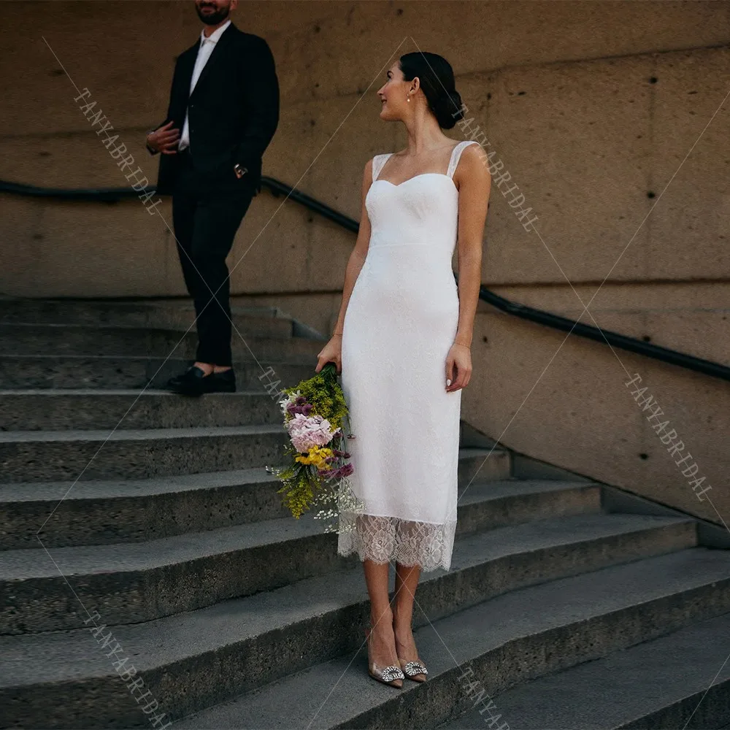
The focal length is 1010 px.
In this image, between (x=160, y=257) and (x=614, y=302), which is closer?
(x=614, y=302)

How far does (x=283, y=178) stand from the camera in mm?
6832

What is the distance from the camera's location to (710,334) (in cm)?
532

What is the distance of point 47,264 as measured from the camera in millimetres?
7293

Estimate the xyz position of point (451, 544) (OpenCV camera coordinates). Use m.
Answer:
(0.28, 0.58, 3.27)

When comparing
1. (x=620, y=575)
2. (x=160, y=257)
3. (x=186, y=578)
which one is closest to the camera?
(x=186, y=578)

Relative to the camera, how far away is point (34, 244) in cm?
729

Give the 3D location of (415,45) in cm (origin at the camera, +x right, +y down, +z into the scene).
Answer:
(31, -199, 628)

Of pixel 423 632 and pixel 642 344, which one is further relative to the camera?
pixel 642 344

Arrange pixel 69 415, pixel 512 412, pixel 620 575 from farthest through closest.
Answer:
1. pixel 512 412
2. pixel 620 575
3. pixel 69 415

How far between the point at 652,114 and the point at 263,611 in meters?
3.67

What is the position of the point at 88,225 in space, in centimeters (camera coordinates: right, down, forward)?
(-199, -100, 726)

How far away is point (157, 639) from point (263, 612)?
0.45 meters

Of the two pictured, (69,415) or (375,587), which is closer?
(375,587)

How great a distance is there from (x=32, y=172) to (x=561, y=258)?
12.9ft

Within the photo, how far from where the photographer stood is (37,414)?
13.0ft

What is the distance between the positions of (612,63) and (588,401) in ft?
6.23

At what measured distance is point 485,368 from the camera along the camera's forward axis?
19.7 ft

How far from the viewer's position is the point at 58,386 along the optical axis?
4.52 meters

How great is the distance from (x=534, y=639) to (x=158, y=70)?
5041mm

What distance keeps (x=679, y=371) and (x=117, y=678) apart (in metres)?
3.75

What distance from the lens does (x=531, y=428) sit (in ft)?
19.3

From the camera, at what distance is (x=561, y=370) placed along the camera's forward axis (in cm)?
577
